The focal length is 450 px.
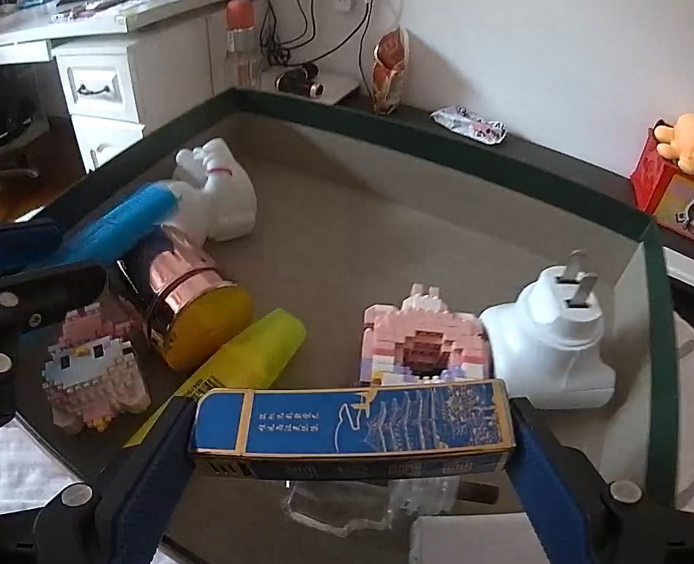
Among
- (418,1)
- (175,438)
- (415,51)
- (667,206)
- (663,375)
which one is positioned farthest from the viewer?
(415,51)

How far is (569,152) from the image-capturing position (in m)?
1.06

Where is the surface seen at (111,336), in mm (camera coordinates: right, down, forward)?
(-96, 22, 163)

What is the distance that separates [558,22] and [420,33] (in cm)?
35.9

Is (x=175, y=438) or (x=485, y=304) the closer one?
(x=175, y=438)

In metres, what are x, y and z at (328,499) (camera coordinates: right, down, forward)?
(-0.007, 0.076, 0.145)

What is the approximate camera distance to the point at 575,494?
0.227ft

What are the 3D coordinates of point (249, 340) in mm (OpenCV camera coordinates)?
(-40, 24, 179)

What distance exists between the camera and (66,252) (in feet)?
0.51

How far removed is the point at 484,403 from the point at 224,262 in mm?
169

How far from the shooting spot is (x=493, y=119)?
1.10 meters

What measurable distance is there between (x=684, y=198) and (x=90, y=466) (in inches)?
43.92

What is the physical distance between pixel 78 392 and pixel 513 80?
1.16m

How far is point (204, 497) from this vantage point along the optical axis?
0.478 ft

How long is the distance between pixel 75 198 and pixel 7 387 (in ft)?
0.46

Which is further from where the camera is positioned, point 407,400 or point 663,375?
point 663,375

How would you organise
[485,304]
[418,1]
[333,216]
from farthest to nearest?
1. [418,1]
2. [333,216]
3. [485,304]

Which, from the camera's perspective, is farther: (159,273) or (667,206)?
(667,206)

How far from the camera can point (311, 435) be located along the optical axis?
0.323 feet

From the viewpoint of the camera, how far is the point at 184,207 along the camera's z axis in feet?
0.66

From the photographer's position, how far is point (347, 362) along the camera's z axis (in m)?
0.19

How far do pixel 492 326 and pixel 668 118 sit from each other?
1117 mm

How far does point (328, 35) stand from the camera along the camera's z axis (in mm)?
1109
